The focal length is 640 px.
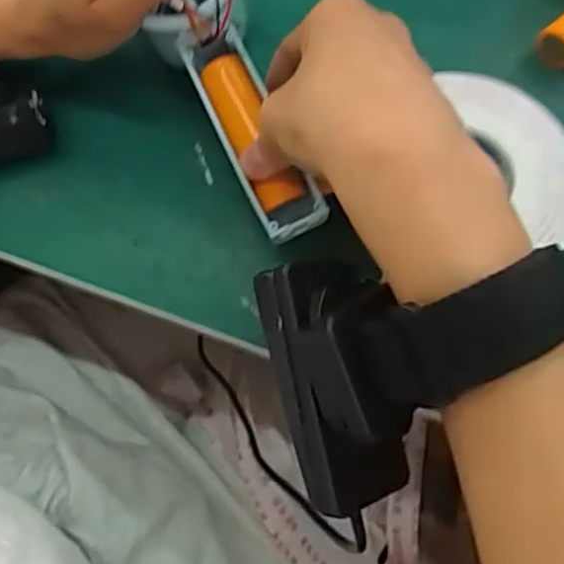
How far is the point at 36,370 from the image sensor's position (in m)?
0.43

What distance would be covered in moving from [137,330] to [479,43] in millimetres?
297

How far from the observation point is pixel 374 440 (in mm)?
188

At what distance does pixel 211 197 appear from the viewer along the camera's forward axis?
0.30 metres

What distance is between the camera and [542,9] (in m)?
0.32

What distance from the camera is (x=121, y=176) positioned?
0.30 meters

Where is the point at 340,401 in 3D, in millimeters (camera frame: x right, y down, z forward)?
(15, 30, 188)

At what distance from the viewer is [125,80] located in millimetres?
305

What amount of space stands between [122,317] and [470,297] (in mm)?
347

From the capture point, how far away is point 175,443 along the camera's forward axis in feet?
1.42

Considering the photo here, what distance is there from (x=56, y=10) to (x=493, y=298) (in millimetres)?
190

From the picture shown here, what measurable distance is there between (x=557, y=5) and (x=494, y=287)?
0.737ft

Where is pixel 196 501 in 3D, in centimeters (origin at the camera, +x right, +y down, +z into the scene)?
(-5.0, 11.8, 40.2)

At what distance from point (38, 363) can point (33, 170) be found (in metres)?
0.17

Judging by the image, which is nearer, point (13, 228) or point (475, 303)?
point (475, 303)

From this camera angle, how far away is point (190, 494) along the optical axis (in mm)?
401

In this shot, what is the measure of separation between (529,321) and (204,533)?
282 millimetres

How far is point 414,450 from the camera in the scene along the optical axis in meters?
0.46

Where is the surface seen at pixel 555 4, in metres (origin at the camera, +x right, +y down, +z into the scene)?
(0.141, -0.144, 0.315)
